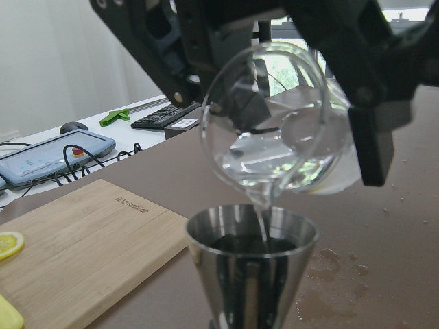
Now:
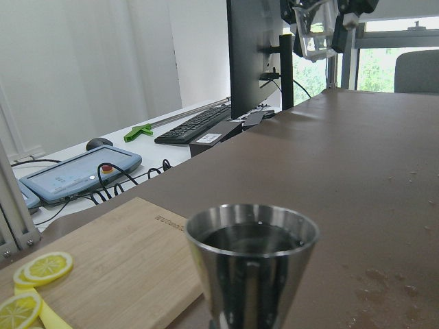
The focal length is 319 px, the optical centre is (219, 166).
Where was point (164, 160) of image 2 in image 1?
[136, 144]
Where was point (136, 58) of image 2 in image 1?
[118, 43]
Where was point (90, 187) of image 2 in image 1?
[59, 170]
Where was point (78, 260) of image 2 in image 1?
[30, 240]
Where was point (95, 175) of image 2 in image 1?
[64, 158]
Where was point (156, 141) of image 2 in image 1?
[132, 126]
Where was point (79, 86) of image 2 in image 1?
[58, 70]
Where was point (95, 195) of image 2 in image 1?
[61, 178]
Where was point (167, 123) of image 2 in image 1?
[145, 108]
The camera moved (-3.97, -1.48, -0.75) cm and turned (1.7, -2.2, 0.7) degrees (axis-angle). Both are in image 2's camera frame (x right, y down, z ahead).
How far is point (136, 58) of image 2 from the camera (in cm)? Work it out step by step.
Same point in image 1: (118, 43)
Lens distortion: small
Without the rotation = (118, 43) rotated by (-1.7, 2.2, -0.7) degrees = (131, 56)
Parallax in x = 131 - 136 = -5 px, too small to triangulate
Depth by eye ≈ 245.7 cm
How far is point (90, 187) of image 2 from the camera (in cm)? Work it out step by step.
Same point in image 1: (59, 170)
Lens distortion: small
Without the rotation = (59, 170) rotated by (-1.7, 2.2, -0.7) degrees = (74, 181)
Parallax in x = 74 - 90 = -16 px
Pixels from centre = 74 - 219 = -145 px
Depth = (focal length × move right - pixels from centre × move ahead) / parallax = (319 × (-3.97) - (-145) × (-0.75)) / (-16) = (-1266.43 - 108.75) / (-16) = -1375.18 / (-16) = 85.9 cm
